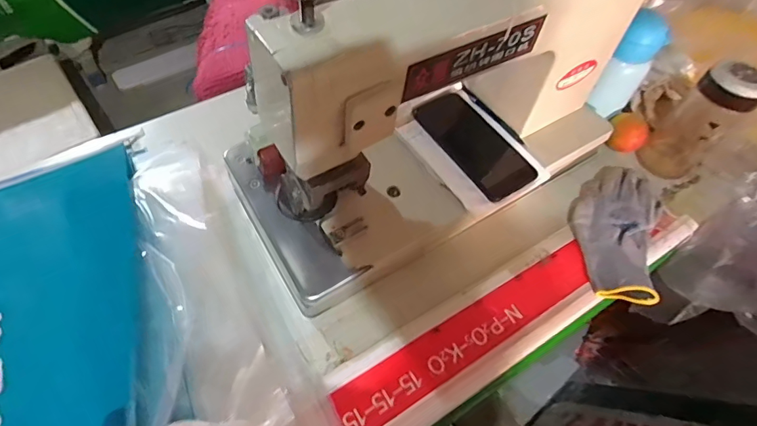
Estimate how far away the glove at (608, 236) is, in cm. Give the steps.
Edge pixels: (613, 166), (613, 299)
Actual size ≈ 17.2 cm
Size in the image = 299 - 166 = 133 px
Focal length ≈ 450 px
Distance from the camera = focal length * actual size / size in the image = 450 * 17.2 / 133 = 58.2 cm
